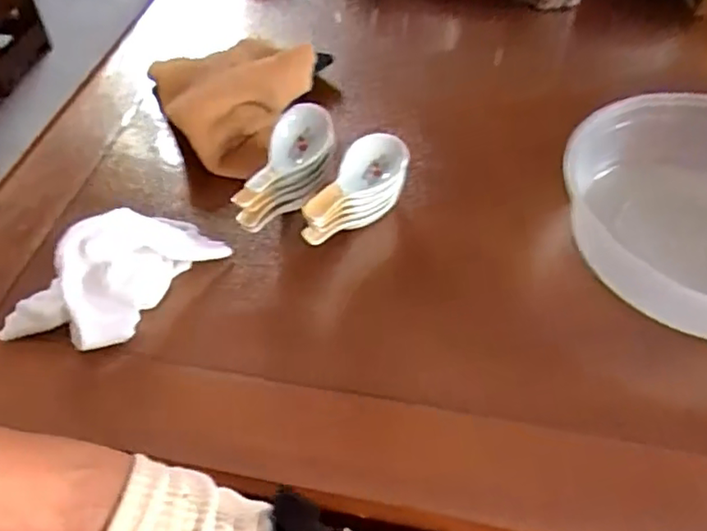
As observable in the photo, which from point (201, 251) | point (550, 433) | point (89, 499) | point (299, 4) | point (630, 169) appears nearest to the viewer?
point (89, 499)

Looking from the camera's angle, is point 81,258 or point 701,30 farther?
point 701,30

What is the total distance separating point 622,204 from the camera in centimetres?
50.7

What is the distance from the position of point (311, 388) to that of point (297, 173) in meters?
0.176

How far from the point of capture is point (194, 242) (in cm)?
47.3

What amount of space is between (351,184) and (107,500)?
11.43 inches

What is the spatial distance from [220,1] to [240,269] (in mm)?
613

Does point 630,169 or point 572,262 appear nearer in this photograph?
point 572,262

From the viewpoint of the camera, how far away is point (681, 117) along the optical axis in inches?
21.01

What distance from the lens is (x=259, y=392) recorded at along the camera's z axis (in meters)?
0.405

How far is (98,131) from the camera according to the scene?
600mm

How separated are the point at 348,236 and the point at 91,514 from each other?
0.289 metres

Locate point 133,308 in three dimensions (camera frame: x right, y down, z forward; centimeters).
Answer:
(-15.2, 3.0, 41.8)

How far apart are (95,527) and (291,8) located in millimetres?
677

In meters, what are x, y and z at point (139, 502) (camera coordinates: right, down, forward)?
(-0.099, 0.110, 0.280)

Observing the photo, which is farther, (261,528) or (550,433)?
(550,433)

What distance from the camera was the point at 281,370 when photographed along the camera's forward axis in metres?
0.416

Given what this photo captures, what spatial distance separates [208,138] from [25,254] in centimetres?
17.2

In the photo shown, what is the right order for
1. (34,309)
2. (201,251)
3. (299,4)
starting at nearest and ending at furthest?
(34,309)
(201,251)
(299,4)

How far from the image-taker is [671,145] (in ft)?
1.767

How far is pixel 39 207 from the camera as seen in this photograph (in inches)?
19.32

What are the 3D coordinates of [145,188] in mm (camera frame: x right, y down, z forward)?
(-190, -70, 553)

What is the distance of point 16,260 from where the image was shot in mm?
468
